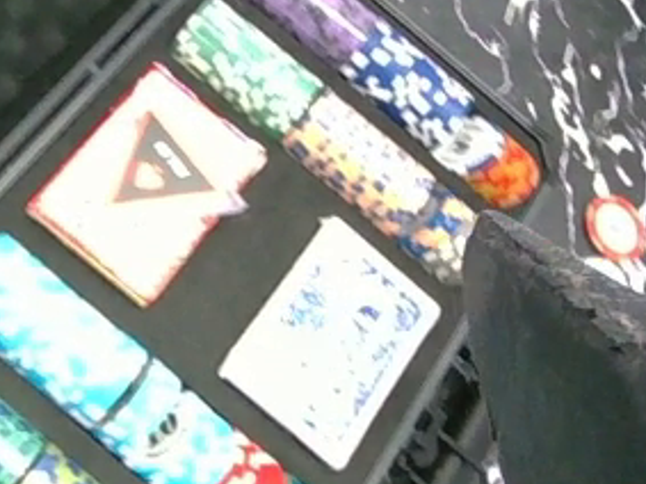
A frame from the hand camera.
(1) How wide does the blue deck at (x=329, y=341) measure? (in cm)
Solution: Best guess: 6.8 cm.
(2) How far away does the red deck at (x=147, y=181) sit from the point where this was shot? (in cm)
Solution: I'd say 42.3 cm.
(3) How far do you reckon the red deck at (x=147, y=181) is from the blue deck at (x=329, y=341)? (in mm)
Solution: They're about 106 mm apart.
